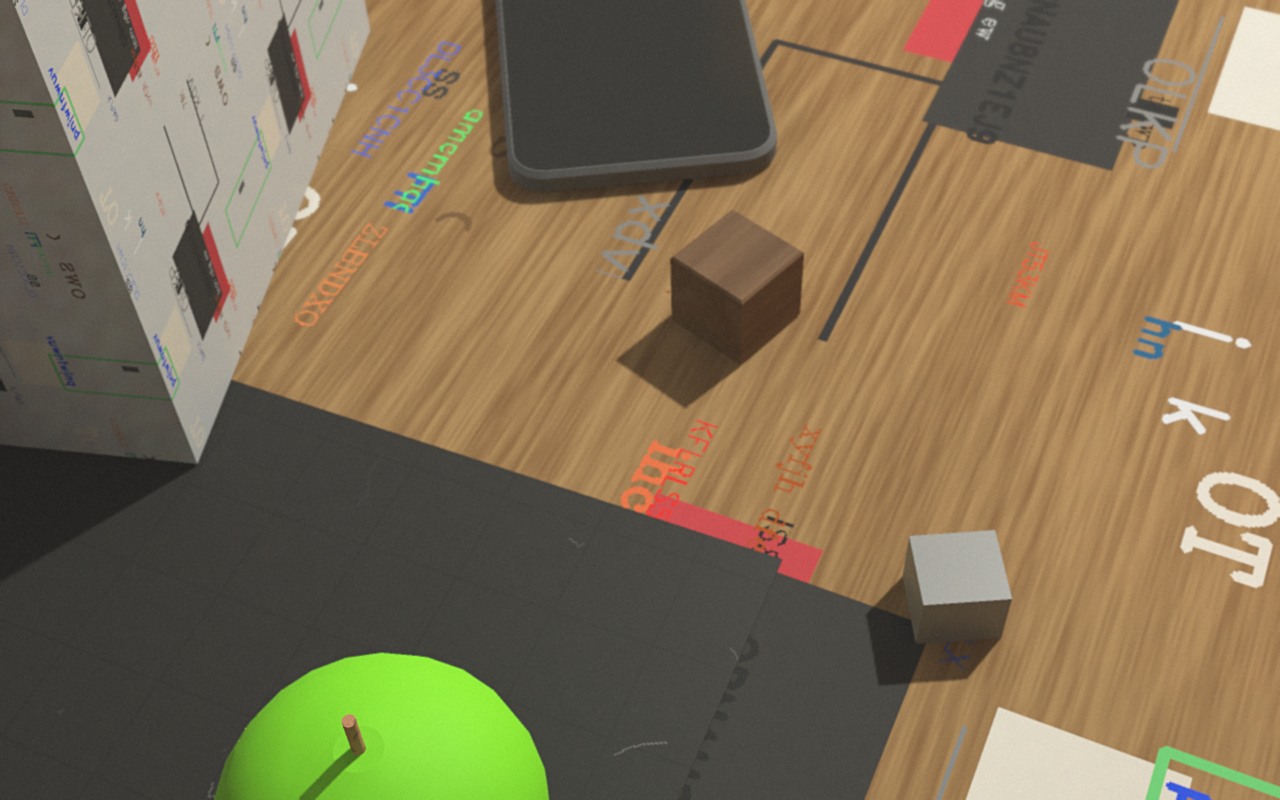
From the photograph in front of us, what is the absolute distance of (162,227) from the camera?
1.185 ft

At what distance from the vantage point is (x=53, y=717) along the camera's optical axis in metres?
0.35

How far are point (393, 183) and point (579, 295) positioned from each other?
0.232ft

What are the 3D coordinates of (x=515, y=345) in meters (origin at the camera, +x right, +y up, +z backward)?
(-0.032, 0.014, -0.417)

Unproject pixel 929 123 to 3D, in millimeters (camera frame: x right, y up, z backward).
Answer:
(84, 80, -468)

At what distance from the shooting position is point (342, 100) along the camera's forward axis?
1.583 feet

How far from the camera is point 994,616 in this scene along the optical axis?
1.149ft

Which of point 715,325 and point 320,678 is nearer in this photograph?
point 320,678

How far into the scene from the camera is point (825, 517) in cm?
38.0

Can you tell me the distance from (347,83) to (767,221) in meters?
0.14

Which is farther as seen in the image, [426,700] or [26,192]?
[26,192]

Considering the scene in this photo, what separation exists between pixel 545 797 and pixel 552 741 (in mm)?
45

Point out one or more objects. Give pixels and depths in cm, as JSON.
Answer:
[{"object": "cube", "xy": [736, 286], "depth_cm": 39.6}]

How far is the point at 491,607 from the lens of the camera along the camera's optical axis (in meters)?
0.37

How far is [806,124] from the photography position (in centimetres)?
46.9

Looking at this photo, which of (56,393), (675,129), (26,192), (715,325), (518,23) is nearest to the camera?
(26,192)

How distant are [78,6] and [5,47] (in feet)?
0.07

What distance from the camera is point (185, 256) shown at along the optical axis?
14.78 inches
